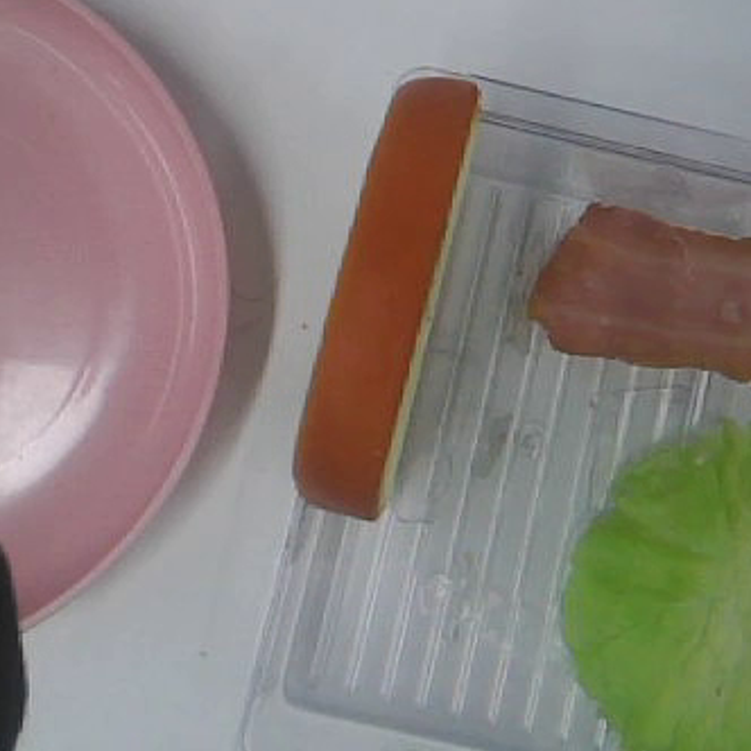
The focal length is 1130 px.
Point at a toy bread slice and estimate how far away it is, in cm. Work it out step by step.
Position in the image: (383, 297)
Endpoints: (330, 511), (436, 78)
Size in the image = √((436 − 330)² + (511 − 78)²) = 446 px
True size ≈ 9.4 cm
Distance from the camera = focal length × true size ÷ size in the image = 1130 × 9.4 ÷ 446 = 23.8 cm
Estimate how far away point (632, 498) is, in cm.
34.4
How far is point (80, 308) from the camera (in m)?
0.346
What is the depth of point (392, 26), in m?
0.365
